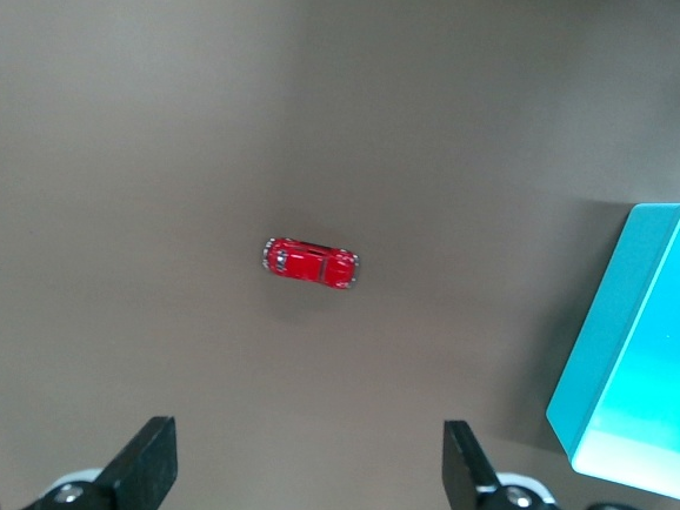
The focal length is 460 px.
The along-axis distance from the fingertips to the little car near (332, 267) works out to 0.359 m.
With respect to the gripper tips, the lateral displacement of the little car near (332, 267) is 0.001 m to the right.
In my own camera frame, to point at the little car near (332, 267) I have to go up.
